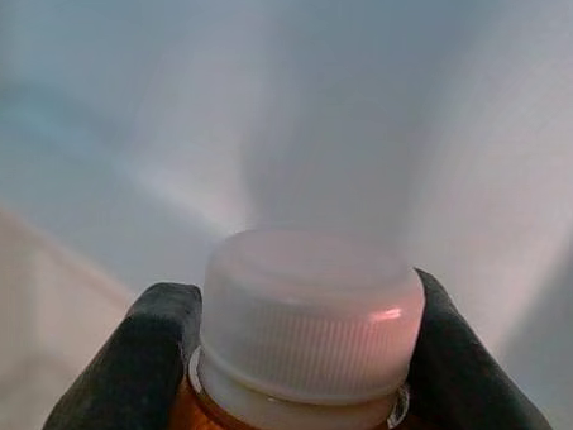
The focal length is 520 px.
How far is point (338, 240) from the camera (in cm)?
7.9
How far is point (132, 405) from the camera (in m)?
0.061
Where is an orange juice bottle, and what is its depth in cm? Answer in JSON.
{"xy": [311, 324], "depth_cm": 6.0}
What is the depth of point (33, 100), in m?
0.249
